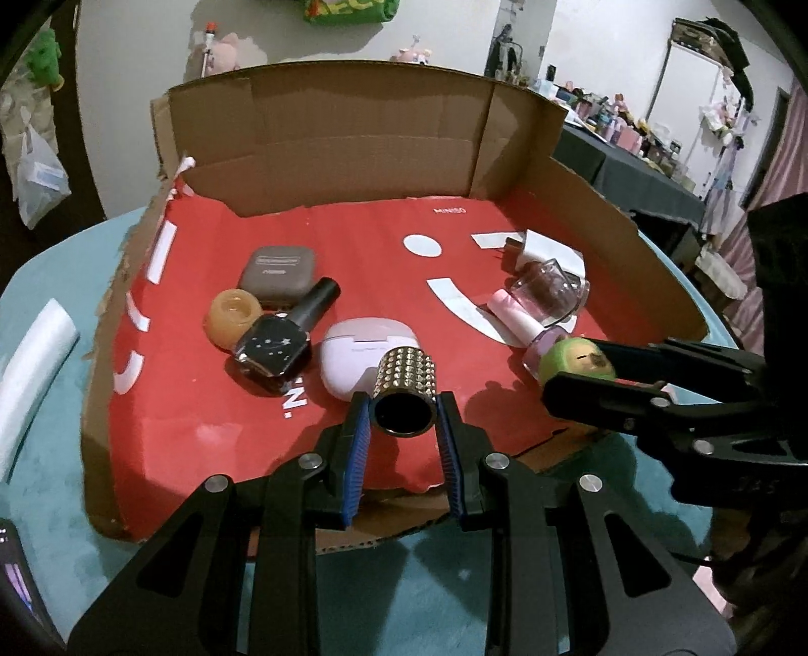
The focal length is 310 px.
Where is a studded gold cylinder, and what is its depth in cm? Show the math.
Position in the image: (402, 406)
Endpoints: (403, 346), (403, 437)
Size in the image = 437 - 346 = 91 px
Real size ~ 3.7 cm
Distance from the camera = focal length * real size / size in the image = 310 * 3.7 / 91 = 12.6 cm
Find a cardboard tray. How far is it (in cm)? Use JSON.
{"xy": [279, 138], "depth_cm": 21.0}
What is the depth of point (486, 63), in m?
0.97
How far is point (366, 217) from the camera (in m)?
0.27
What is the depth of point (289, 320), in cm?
16.2
